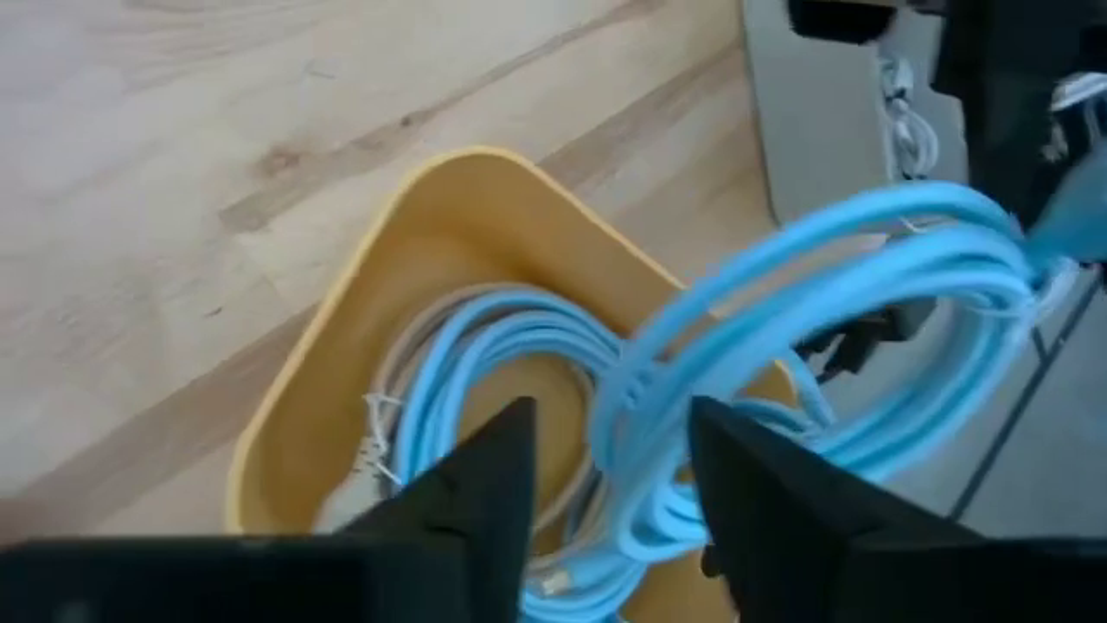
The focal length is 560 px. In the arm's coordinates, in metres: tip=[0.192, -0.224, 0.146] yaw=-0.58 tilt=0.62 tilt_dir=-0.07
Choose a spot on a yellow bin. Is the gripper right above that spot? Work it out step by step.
Yellow bin: at (407, 296)
Spot straight below the gripper: (434, 358)
Offset right in the image ≈ 0.003 m
Offset up in the image ≈ 0.020 m
Image right, in the arm's axes = (cos(yaw), sin(yaw)) = (cos(-0.58), sin(-0.58)) = (0.836, -0.548)
Image up, in the arm's axes = (-sin(yaw), cos(yaw)) = (0.548, 0.836)
Move = offset right * image right + offset up * image up = 0.003 * (0.836, -0.548) + 0.020 * (0.548, 0.836) = (0.013, 0.015) m
New position = tip + move = (0.192, -0.224) + (0.013, 0.015) = (0.205, -0.209) m
Distance to move = sqrt(0.013^2 + 0.015^2) = 0.01985 m
Lined up (within 0.02 m)? 0.01985 < 0.02, so yes
